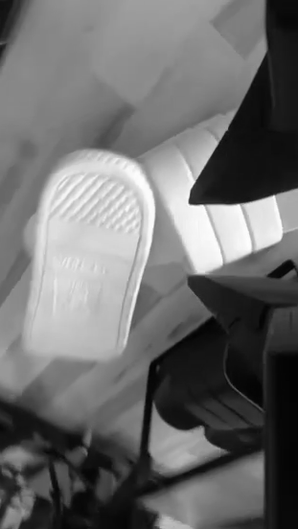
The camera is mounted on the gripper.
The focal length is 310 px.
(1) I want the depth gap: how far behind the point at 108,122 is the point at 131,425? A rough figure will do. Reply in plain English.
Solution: Looks like 0.23 meters.
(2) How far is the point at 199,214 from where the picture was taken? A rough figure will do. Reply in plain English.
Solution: Close to 0.22 meters.
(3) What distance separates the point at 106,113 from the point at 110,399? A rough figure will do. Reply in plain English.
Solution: About 0.37 meters, straight-line.
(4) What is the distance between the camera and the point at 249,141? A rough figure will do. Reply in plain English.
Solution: Roughly 0.06 meters.
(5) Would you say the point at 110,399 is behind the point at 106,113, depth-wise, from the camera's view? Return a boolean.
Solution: True
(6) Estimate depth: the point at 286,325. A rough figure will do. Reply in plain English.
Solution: Maybe 0.04 meters.
